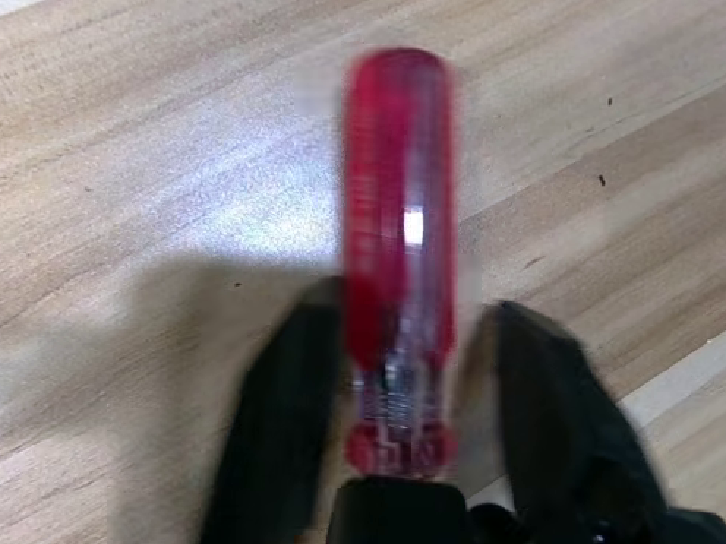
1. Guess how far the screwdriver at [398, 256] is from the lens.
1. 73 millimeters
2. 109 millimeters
2.
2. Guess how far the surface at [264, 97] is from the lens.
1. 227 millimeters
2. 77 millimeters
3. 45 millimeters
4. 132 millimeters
4.
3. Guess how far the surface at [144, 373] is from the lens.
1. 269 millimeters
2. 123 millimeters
2.
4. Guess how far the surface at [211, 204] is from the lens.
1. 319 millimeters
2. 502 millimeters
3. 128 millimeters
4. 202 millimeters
3.
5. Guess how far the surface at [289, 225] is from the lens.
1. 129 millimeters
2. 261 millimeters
1.
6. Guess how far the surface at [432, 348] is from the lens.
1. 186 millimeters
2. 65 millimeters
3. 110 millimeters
3.
